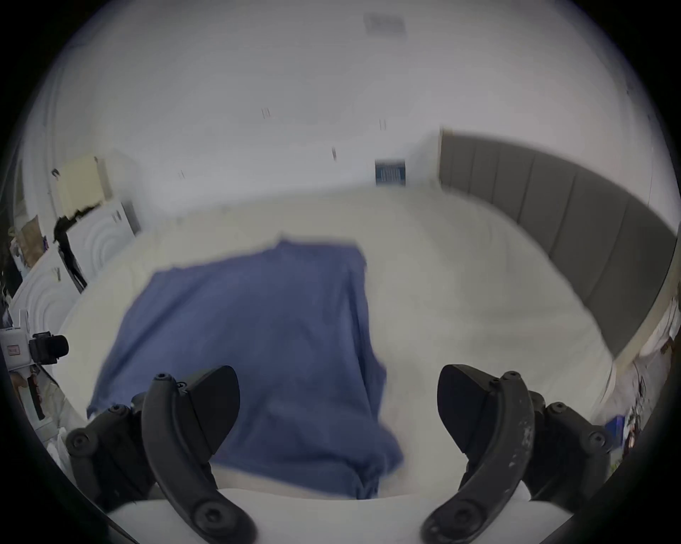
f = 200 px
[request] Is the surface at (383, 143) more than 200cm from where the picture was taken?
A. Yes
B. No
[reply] B
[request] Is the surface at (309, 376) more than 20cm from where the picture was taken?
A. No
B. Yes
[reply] B
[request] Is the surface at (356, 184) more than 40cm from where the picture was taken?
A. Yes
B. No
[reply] A
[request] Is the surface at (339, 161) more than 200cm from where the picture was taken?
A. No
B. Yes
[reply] A
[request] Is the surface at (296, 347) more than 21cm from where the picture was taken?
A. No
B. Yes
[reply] B
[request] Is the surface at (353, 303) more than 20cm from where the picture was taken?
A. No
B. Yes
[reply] B
